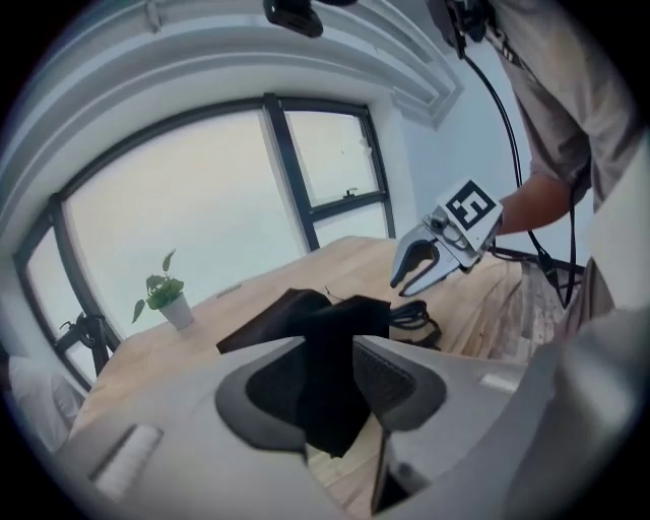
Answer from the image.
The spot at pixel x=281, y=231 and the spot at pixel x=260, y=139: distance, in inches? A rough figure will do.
Roughly 25 in
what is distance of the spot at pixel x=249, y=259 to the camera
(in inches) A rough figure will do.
Roughly 37 in
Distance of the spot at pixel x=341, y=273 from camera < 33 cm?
No
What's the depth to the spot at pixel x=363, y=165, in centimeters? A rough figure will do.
Roughly 123 cm
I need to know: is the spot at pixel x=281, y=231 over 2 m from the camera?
No
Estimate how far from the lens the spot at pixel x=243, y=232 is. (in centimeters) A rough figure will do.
Roughly 88 cm
